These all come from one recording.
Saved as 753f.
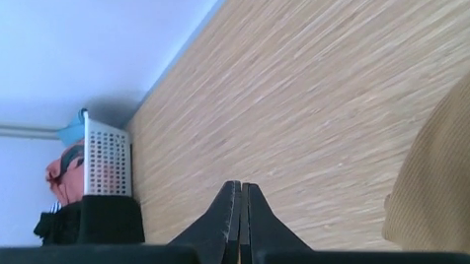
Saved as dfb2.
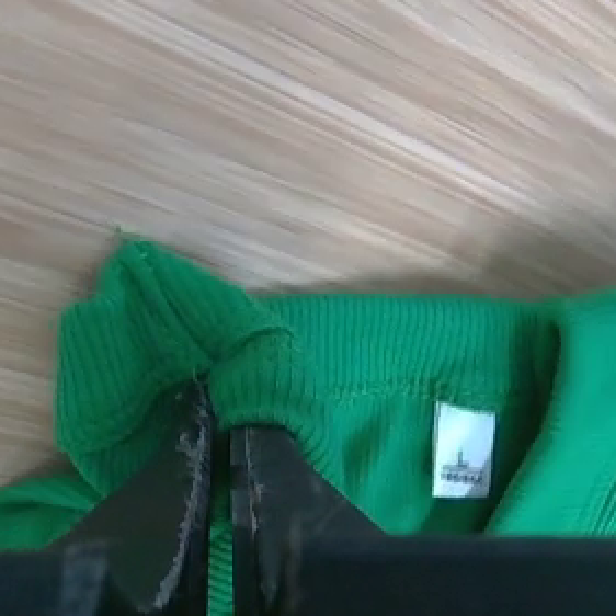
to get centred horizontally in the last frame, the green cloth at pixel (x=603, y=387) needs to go left.
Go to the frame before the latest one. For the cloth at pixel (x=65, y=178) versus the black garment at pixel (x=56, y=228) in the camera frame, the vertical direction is up.
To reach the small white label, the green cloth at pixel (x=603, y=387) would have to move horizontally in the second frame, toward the left.
